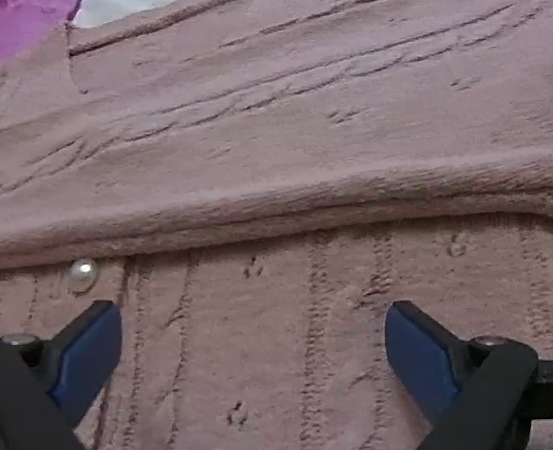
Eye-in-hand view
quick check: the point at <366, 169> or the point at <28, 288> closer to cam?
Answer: The closer one is the point at <366, 169>.
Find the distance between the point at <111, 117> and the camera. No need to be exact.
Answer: I'd estimate 267 mm.
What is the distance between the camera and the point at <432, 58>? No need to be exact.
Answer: 229 mm or so.
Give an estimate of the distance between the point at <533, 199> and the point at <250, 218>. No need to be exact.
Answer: My estimate is 92 mm.
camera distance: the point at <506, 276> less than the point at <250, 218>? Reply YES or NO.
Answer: YES.
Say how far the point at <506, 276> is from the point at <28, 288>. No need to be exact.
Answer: approx 177 mm
